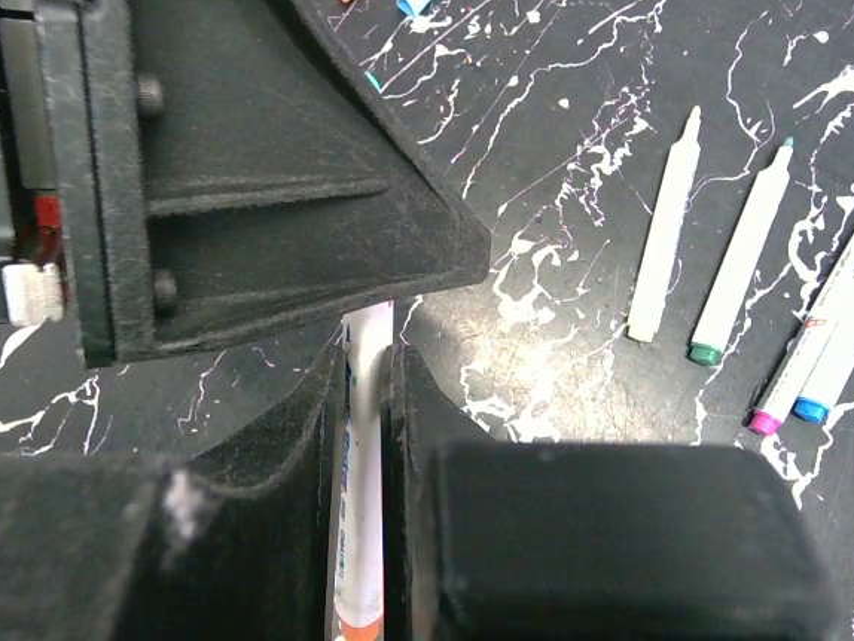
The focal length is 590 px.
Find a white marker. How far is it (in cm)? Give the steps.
Location: (659, 255)
Endpoints: (639, 339), (695, 106)
Size in the image = sqrt((695 - 639)^2 + (339 - 106)^2) = 240 px
Actual size: about 11.1 cm
Distance from the camera = focal length * actual size / size in the image = 590 * 11.1 / 240 = 27.3 cm
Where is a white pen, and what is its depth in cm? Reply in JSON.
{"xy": [838, 292], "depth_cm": 24.7}
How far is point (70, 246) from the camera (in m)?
0.080
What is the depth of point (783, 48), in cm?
27.6
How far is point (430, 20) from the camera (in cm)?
29.4
